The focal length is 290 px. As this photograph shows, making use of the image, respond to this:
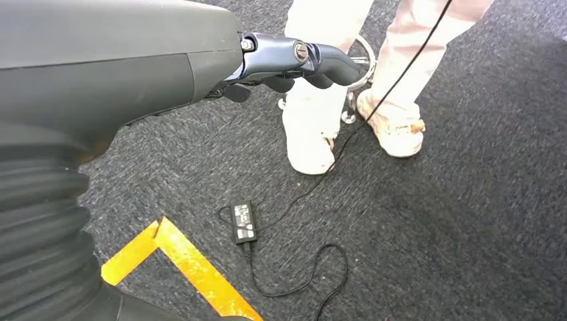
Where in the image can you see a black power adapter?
[244, 222]

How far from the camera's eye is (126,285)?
57.4cm
